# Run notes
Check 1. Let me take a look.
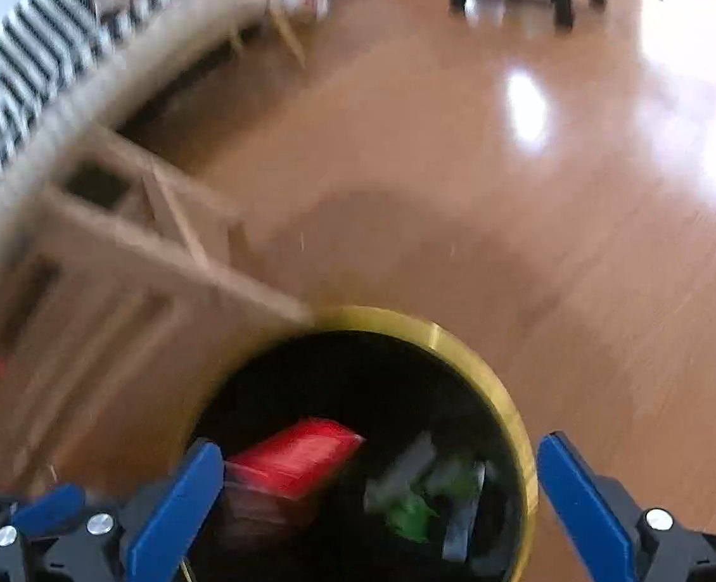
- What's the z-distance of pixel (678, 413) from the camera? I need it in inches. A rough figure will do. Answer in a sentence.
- From the look of it, pixel (678, 413) is 11 inches from the camera.
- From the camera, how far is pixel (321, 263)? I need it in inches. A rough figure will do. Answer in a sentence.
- Pixel (321, 263) has a depth from the camera of 21 inches.
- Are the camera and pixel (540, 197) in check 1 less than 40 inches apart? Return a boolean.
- True
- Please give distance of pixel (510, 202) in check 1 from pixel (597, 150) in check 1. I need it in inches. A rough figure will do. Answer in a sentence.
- The vector from pixel (510, 202) in check 1 to pixel (597, 150) in check 1 has a length of 7 inches.
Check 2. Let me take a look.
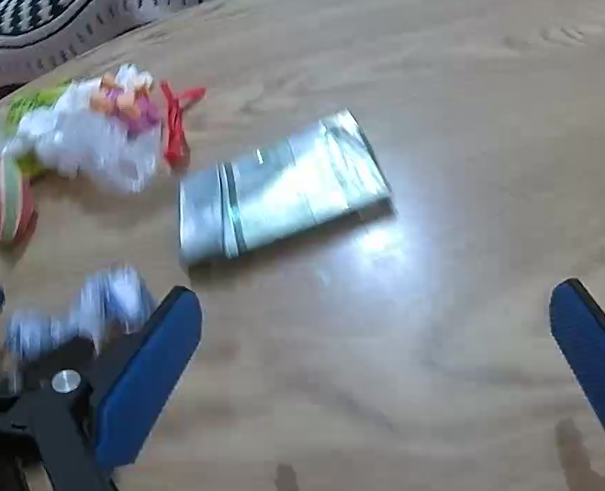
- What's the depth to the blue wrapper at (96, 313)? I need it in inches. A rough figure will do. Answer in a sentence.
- The image puts the blue wrapper at (96, 313) at a depth of 7 inches.
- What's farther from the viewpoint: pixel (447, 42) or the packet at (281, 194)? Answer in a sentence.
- Looking at pixel (447, 42) and the packet at (281, 194), the one further back is pixel (447, 42).
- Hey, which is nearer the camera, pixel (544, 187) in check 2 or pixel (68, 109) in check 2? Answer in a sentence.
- Of pixel (544, 187) in check 2 and pixel (68, 109) in check 2, nearest the camera position is pixel (544, 187) in check 2.
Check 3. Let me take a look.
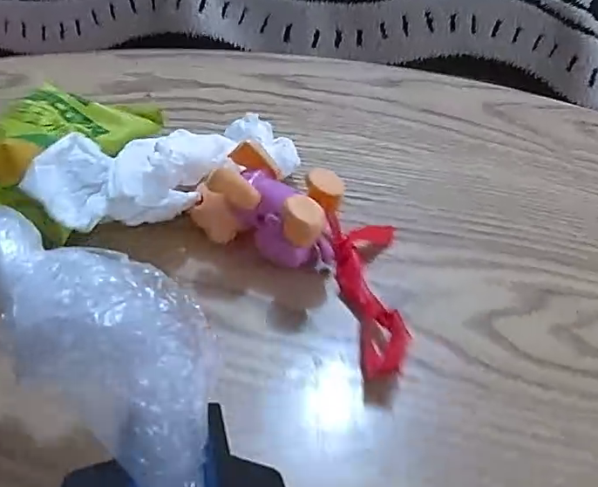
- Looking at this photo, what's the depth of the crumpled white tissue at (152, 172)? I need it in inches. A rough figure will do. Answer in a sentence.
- The scene depth at the crumpled white tissue at (152, 172) is 8 inches.
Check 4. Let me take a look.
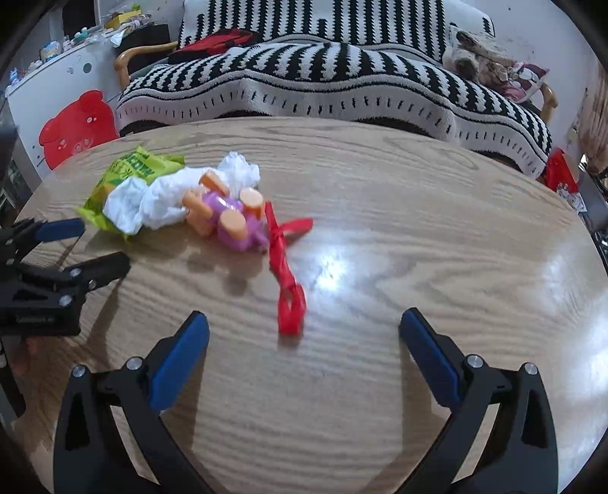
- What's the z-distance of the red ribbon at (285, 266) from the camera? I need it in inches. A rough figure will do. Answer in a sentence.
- From the lens, the red ribbon at (285, 266) is about 5 inches away.
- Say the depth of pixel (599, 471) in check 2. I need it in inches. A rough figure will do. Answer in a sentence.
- Along the camera's viewing axis, pixel (599, 471) in check 2 is 4 inches out.
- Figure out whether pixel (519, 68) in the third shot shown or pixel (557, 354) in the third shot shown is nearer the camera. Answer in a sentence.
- Between pixel (557, 354) in the third shot shown and pixel (519, 68) in the third shot shown, the lens is nearest to pixel (557, 354) in the third shot shown.
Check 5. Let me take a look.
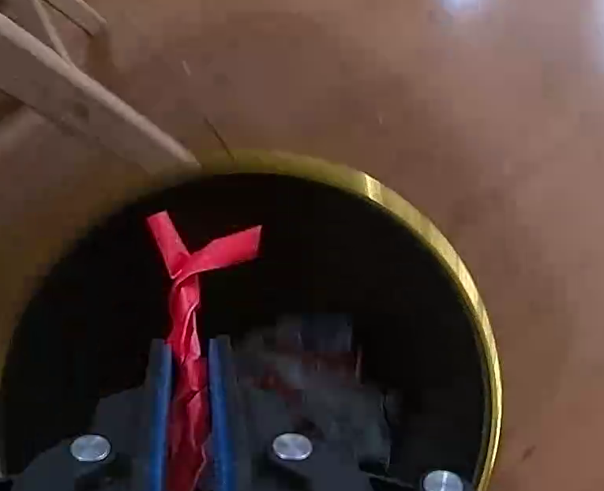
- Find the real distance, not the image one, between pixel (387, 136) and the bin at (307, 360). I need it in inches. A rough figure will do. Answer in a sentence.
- The Euclidean distance from pixel (387, 136) to the bin at (307, 360) measures 12 inches.
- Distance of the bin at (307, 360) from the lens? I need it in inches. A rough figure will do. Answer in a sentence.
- The bin at (307, 360) lies at roughly 14 inches from the camera.
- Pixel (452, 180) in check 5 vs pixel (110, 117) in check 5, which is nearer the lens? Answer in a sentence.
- Between pixel (110, 117) in check 5 and pixel (452, 180) in check 5, the nearer to the camera turns out to be pixel (110, 117) in check 5.
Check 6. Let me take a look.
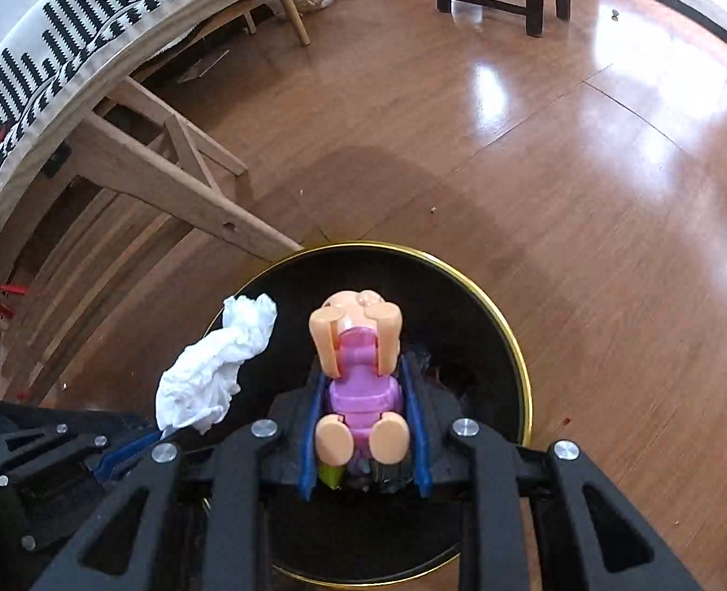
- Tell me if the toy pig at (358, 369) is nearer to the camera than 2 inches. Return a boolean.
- False
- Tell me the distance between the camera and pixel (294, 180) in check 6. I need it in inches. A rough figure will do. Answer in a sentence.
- The image puts pixel (294, 180) in check 6 at a depth of 26 inches.
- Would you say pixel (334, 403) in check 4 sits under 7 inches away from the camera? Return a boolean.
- True
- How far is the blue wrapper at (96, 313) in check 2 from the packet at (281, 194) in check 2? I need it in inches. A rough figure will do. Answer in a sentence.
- The straight-line distance between the blue wrapper at (96, 313) in check 2 and the packet at (281, 194) in check 2 is 4 inches.
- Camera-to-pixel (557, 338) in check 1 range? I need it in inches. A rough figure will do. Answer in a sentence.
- Measured from the camera, pixel (557, 338) in check 1 is 15 inches away.
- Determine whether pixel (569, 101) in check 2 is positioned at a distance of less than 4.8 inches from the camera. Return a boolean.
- False
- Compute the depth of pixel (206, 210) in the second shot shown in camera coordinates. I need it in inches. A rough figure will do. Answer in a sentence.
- Measured from the camera, pixel (206, 210) in the second shot shown is 8 inches away.
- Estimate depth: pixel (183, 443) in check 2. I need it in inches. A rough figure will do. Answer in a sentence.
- Along the camera's viewing axis, pixel (183, 443) in check 2 is 7 inches out.
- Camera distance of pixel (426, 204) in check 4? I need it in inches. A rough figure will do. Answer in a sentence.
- Pixel (426, 204) in check 4 has a depth from the camera of 7 inches.
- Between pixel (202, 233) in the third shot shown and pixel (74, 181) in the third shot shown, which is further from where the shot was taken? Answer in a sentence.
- When pixel (74, 181) in the third shot shown and pixel (202, 233) in the third shot shown are compared by camera distance, the farther is pixel (202, 233) in the third shot shown.
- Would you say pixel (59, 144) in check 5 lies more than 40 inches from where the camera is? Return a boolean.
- False
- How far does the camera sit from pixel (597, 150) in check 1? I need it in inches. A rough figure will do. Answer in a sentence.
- The range from the camera to pixel (597, 150) in check 1 is 18 inches.
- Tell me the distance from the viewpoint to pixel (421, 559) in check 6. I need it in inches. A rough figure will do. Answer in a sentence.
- Measured from the camera, pixel (421, 559) in check 6 is 7 inches away.
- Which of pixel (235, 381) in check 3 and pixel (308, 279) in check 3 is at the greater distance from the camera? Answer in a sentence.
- Seen from the camera, of pixel (235, 381) in check 3 and pixel (308, 279) in check 3 the further one is pixel (308, 279) in check 3.
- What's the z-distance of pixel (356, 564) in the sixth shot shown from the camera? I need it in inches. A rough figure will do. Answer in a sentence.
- Pixel (356, 564) in the sixth shot shown appears at a camera distance of 7 inches.
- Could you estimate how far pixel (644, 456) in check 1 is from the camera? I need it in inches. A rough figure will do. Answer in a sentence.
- The z-distance from the camera to pixel (644, 456) in check 1 is 11 inches.
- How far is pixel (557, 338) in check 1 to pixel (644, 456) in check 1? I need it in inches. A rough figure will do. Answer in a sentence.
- Going straight from pixel (557, 338) in check 1 to pixel (644, 456) in check 1 covers 6 inches.
